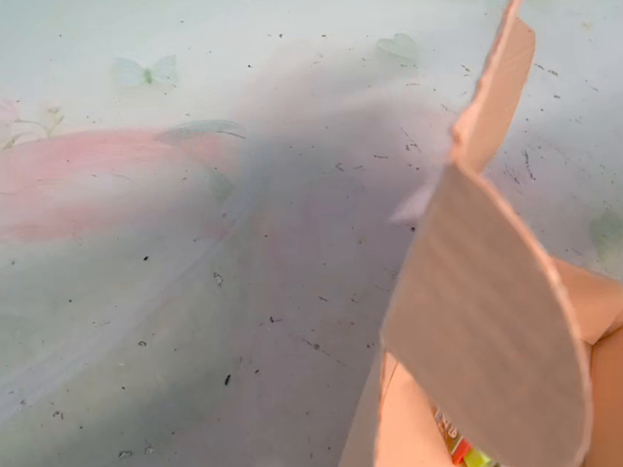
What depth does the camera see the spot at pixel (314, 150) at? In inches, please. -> 13 inches.
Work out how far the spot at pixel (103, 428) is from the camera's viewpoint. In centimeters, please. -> The camera is 22 centimeters from the spot at pixel (103, 428).
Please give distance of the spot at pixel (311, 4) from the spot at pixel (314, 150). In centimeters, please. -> Close to 17 centimeters.
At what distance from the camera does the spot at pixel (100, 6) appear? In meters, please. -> Its depth is about 0.40 meters.
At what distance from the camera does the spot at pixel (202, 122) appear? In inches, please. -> 13 inches from the camera.
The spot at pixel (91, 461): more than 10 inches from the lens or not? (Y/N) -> N
